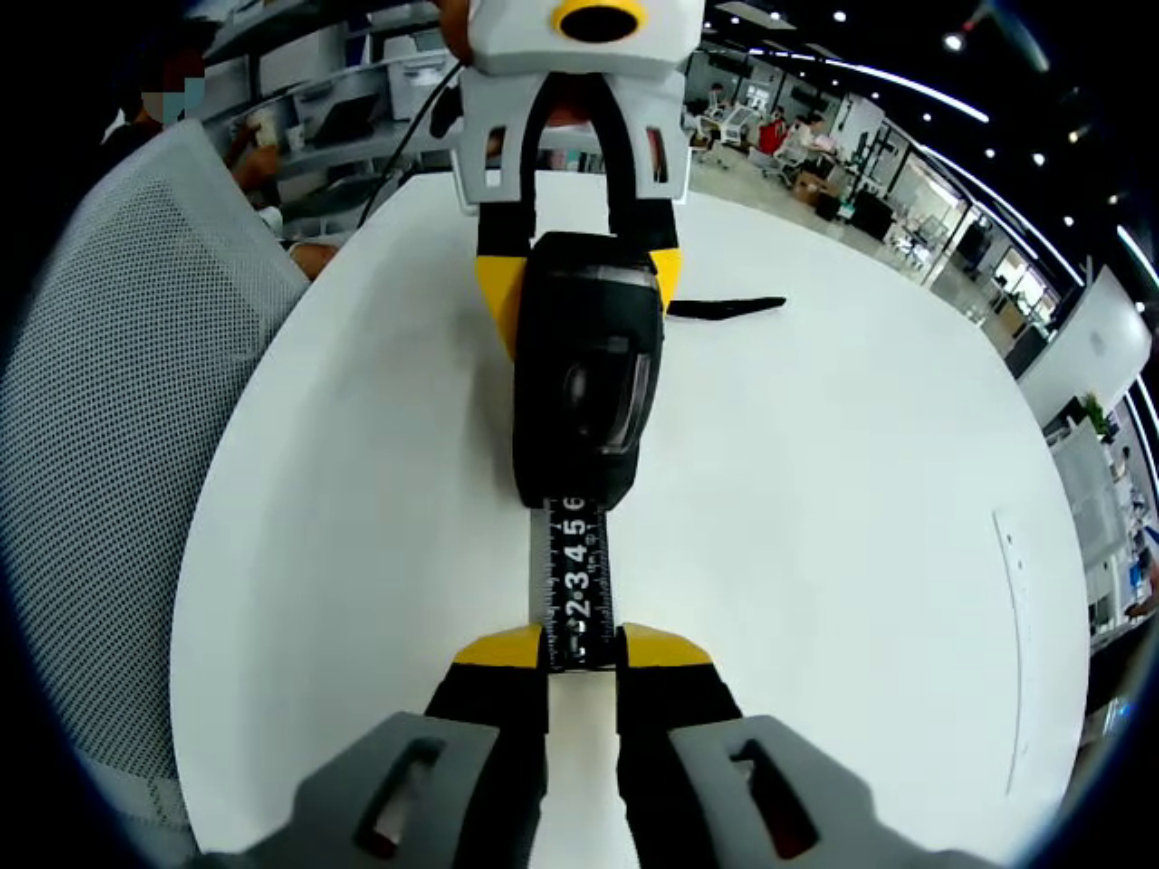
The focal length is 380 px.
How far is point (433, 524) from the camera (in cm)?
14.1
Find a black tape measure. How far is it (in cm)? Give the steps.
Pixel: (576, 587)
Edges: (545, 584), (609, 584)
Apparent size = 609 − 545 = 64 px
Physical size ≈ 2.1 cm
Depth = focal length × physical size ÷ apparent size = 380 × 2.1 ÷ 64 = 12.5 cm
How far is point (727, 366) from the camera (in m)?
0.213
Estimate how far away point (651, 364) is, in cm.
11.0
